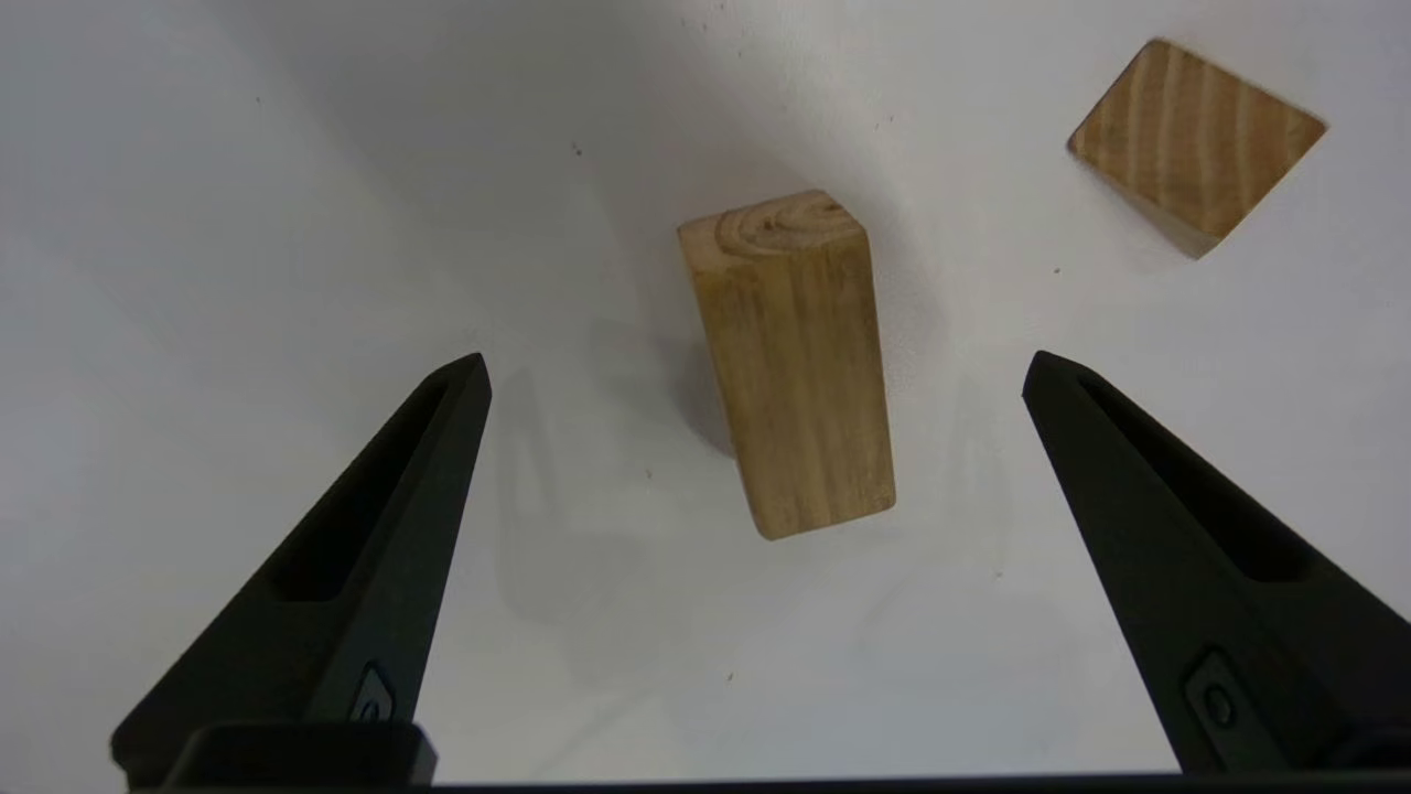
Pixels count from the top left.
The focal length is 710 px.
[request] Next: overall length of the thick wooden block at (776, 255). I need it in millimeters.
[reply] 64 millimetres
[request] Tell me how wide the thick wooden block at (776, 255) is. I need it in millimeters.
[reply] 29 millimetres
